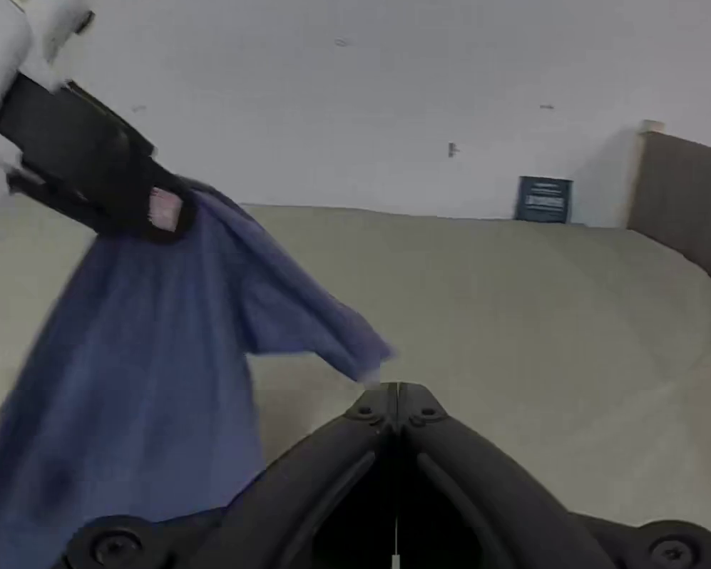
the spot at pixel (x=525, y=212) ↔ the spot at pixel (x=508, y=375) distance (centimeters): 80.3
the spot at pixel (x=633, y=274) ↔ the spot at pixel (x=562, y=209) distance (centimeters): 46.4
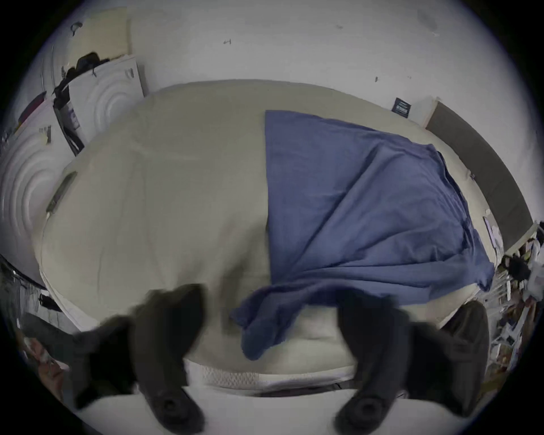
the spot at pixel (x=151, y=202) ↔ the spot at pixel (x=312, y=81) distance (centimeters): 114.0
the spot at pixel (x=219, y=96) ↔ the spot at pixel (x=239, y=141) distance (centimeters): 25.5
